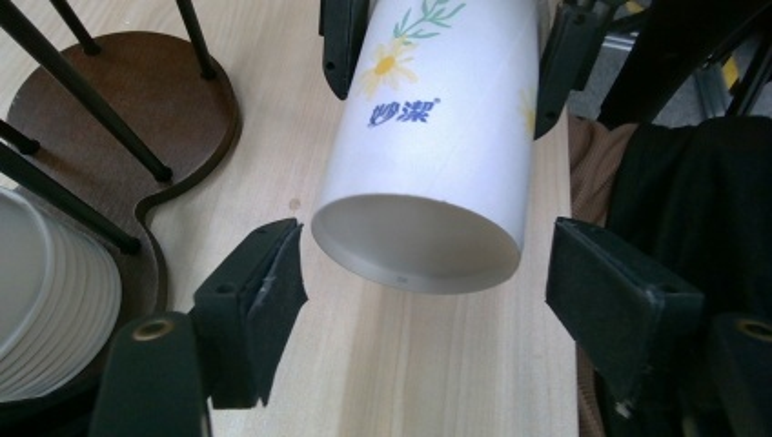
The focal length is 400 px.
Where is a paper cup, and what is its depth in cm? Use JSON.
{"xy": [419, 221], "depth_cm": 9.0}
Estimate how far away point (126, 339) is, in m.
0.061
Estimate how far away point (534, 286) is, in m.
0.202
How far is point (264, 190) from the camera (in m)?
0.206
